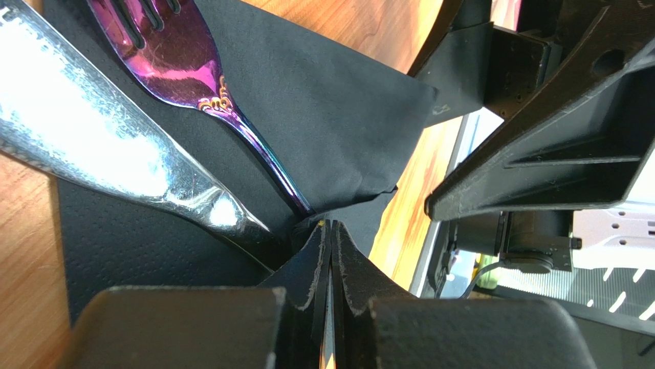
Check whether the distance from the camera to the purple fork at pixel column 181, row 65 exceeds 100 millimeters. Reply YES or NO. NO
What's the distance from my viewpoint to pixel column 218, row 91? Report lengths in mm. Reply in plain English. The depth at pixel column 218, row 91 is 95 millimeters.
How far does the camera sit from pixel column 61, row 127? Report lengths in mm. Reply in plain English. Looking through the camera, pixel column 61, row 127 is about 67 millimeters away.
